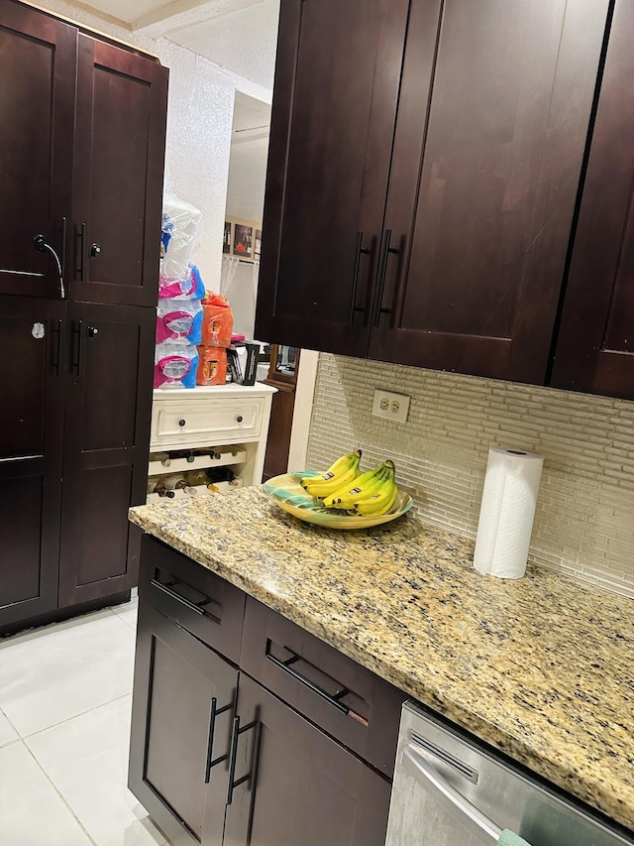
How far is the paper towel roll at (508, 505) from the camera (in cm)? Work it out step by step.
Endpoints: (517, 450), (495, 578)
True span ≈ 28.3 cm
Apparent span = √((517 - 495)² + (578 - 450)²) = 130 px
Focal length ≈ 580 px
Depth = focal length · true span / apparent span = 580 · 28.3 / 130 = 126.3 cm
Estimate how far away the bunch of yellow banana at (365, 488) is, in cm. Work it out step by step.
Endpoints: (323, 507), (395, 468)
True span ≈ 20.6 cm
Apparent span = √((395 - 323)² + (507 - 468)²) = 82 px
Depth = focal length · true span / apparent span = 580 · 20.6 / 82 = 145.7 cm
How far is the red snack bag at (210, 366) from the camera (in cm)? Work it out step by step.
Endpoints: (211, 346), (211, 386)
True span ≈ 19.8 cm
Apparent span = 386 - 346 = 40 px
Depth = focal length · true span / apparent span = 580 · 19.8 / 40 = 287.1 cm
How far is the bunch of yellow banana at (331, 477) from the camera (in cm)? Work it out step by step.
Endpoints: (302, 487), (361, 454)
True span ≈ 18.0 cm
Apparent span = √((361 - 302)² + (487 - 454)²) = 68 px
Depth = focal length · true span / apparent span = 580 · 18.0 / 68 = 153.5 cm
